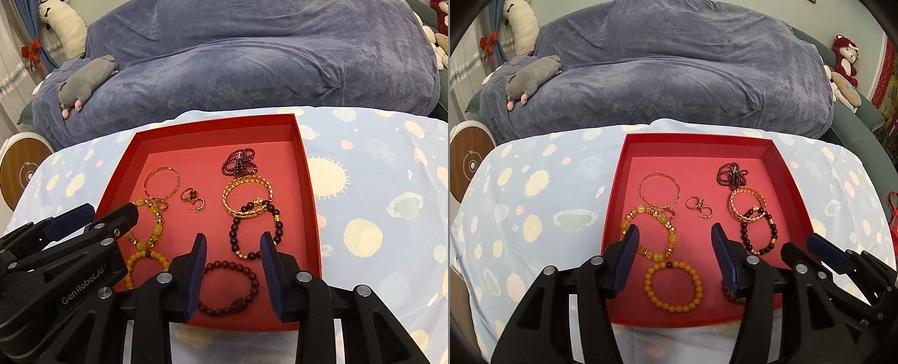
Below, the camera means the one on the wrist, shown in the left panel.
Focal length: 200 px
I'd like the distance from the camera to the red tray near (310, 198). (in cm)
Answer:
17.1 cm.
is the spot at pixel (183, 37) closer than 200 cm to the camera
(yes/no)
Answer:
Yes.
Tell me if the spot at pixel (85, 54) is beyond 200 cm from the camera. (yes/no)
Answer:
No.
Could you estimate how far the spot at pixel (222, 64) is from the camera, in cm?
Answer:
67.8 cm.
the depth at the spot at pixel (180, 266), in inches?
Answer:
3.5 in.
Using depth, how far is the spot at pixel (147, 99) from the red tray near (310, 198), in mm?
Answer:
790 mm.
